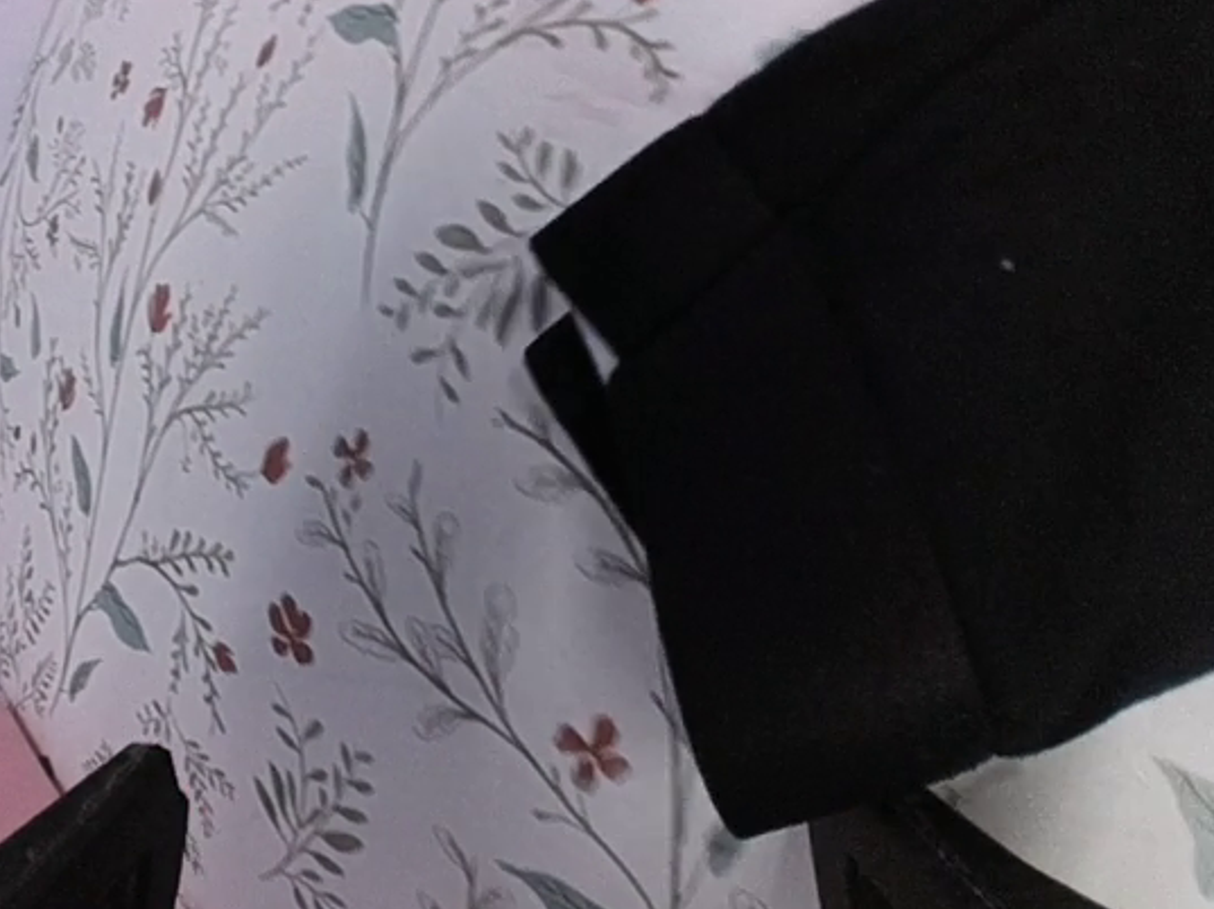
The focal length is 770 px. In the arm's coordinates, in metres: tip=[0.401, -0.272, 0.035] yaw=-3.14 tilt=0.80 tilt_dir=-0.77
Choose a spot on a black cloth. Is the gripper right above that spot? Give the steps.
Black cloth: pixel (905, 292)
Going straight down, the gripper lands at: (611, 733)
Gap right in the picture ≈ 0.047 m
Gap up in the picture ≈ 0.067 m
Picture right, in the arm's axes = (cos(yaw), sin(yaw)) = (cos(-3.14), sin(-3.14)) = (-1.000, -0.002)
Picture up, in the arm's axes = (-sin(yaw), cos(yaw)) = (0.002, -1.000)
Move = gap right · picture right + gap up · picture up = 0.047 · (-1.000, -0.002) + 0.067 · (0.002, -1.000) = (-0.047, -0.067) m
Goal = tip + move = (0.401, -0.272) + (-0.047, -0.067) = (0.354, -0.339) m
Distance to move = √((-0.047)² + (-0.067)²) = 0.082 m
Lined up (within 0.02 m)? 0.082 ≥ 0.02, so no
